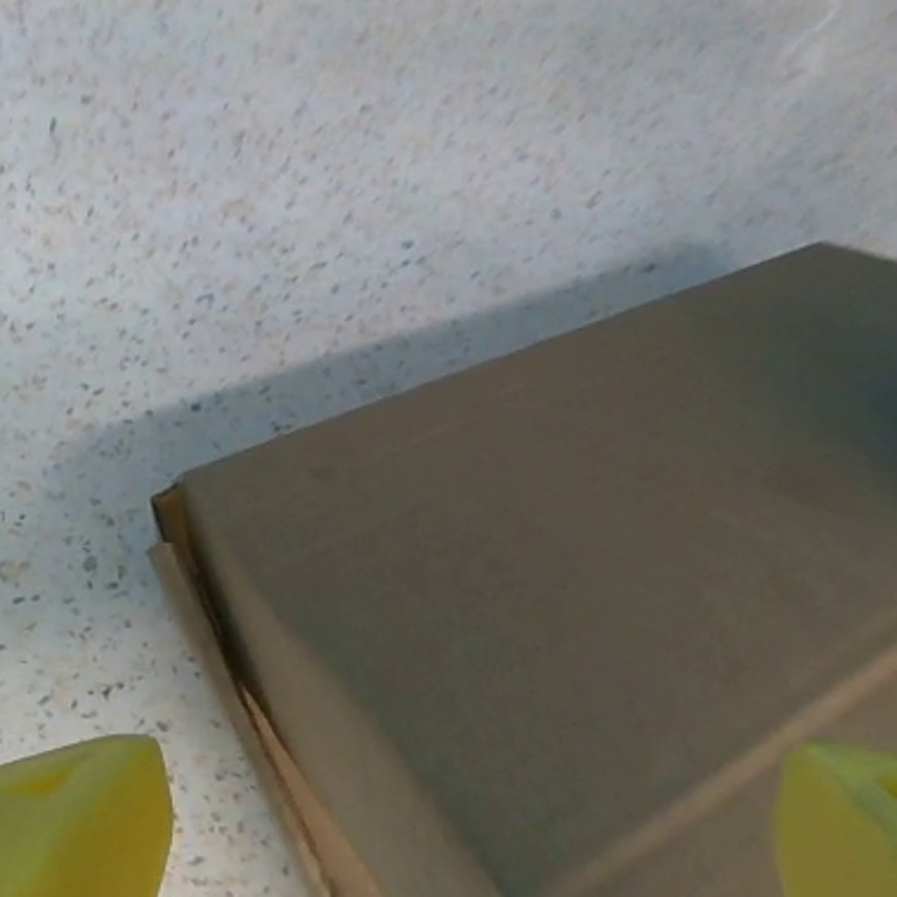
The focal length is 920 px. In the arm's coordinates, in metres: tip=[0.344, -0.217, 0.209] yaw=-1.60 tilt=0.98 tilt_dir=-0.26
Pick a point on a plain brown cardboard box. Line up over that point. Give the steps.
Plain brown cardboard box: pixel (522, 614)
Where the gripper would land: (252, 865)
Error right in the image ≈ 0.037 m
Error up in the image ≈ 0.042 m
Image right, in the arm's axes = (cos(yaw), sin(yaw)) = (cos(-1.60), sin(-1.60)) = (-0.029, -1.000)
Image up, in the arm's axes = (-sin(yaw), cos(yaw)) = (1.000, -0.029)
Move = error right × image right + error up × image up = 0.037 × (-0.029, -1.000) + 0.042 × (1.000, -0.029) = (0.041, -0.038) m
Target = tip + move = (0.344, -0.217) + (0.041, -0.038) = (0.385, -0.255) m
Distance to move = √(0.041² + (-0.038)²) = 0.056 m
Lined up before the move (within 0.02 m)? 0.056 ≥ 0.02, so no
